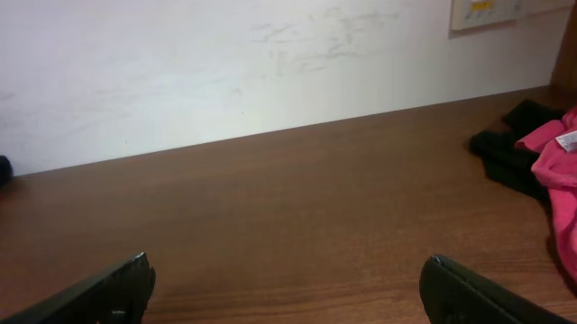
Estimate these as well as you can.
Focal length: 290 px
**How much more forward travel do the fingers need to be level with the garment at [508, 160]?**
about 10.6 in

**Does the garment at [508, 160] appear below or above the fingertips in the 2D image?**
above

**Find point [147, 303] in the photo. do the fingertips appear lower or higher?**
higher

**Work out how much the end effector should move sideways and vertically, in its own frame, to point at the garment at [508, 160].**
right: 11.2 in, down: 3.3 in

